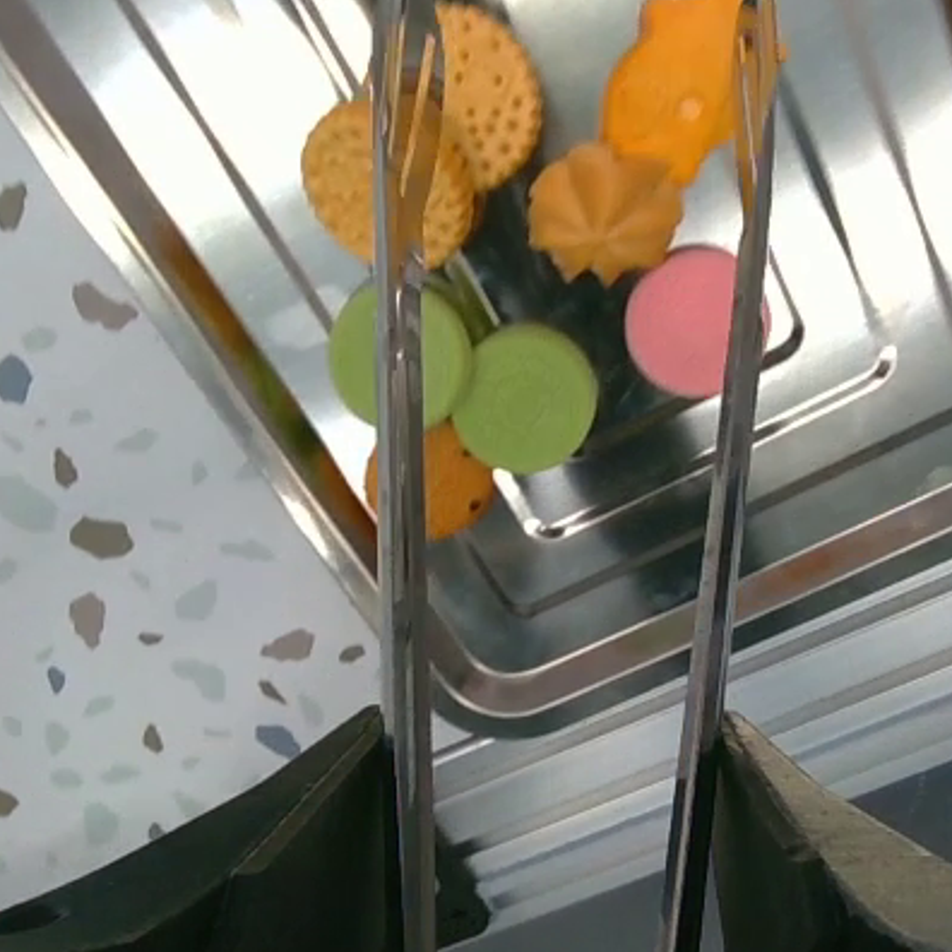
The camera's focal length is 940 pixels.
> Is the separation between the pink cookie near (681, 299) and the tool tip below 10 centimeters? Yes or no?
No.
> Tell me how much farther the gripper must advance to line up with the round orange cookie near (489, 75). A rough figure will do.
18 centimeters.
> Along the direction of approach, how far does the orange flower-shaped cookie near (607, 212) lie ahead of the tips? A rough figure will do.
16 centimeters.
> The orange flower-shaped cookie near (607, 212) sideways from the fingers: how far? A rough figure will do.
1 centimeter right.
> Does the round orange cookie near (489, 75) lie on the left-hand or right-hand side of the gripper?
Left.
